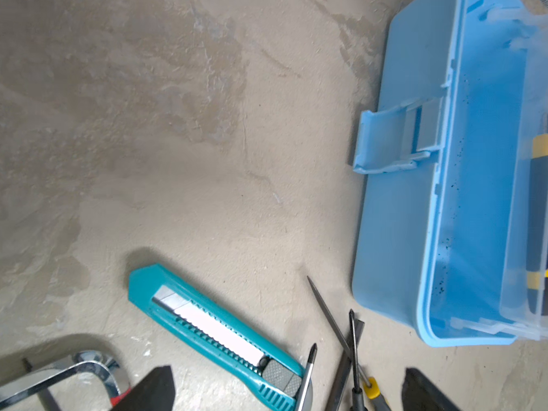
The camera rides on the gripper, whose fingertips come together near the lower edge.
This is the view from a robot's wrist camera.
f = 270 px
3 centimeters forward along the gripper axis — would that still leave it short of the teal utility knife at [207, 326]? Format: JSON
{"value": true}
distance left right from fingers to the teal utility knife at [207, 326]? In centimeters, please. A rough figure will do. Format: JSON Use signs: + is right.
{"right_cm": -5}
